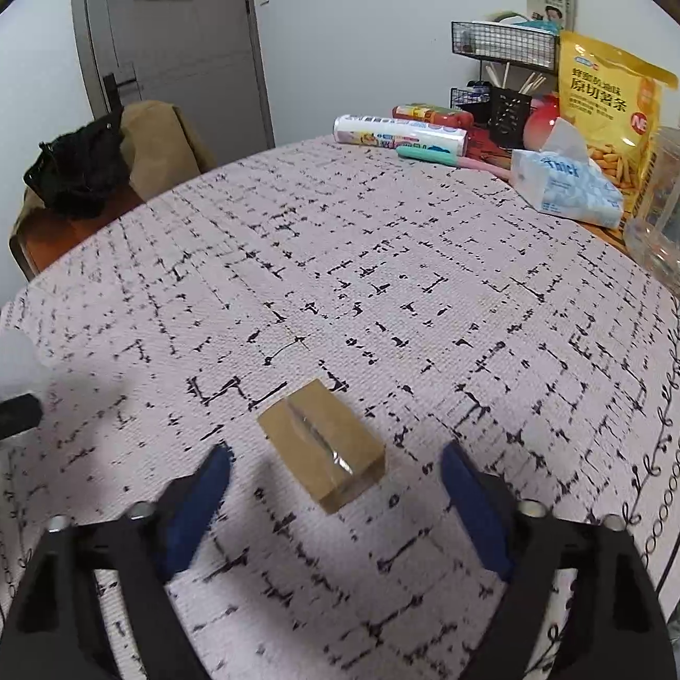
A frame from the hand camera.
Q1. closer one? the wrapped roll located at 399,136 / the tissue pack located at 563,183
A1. tissue pack

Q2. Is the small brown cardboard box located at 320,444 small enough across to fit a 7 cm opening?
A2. yes

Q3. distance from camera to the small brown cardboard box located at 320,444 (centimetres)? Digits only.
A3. 11.8

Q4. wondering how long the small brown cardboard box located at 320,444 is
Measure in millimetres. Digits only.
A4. 50

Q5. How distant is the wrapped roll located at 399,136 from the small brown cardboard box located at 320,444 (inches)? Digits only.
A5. 17.1

